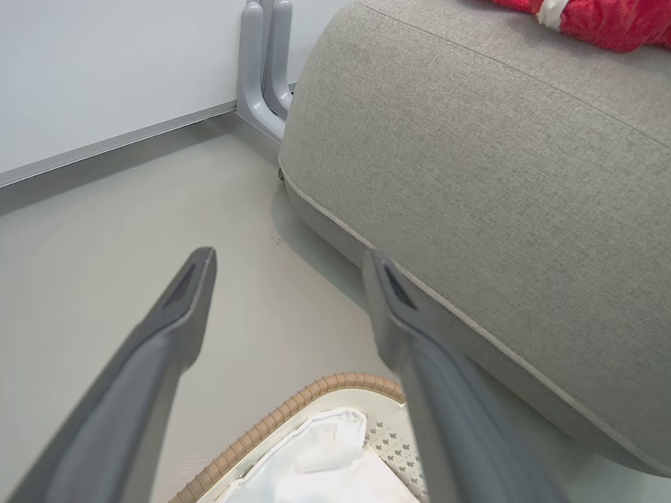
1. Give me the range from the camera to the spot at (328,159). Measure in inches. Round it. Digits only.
16
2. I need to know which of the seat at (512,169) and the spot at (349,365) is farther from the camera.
spot at (349,365)
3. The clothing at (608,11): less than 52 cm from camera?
Yep.
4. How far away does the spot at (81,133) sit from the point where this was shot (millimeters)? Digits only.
449
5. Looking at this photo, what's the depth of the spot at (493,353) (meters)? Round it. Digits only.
0.39
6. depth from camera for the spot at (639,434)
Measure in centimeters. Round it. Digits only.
33
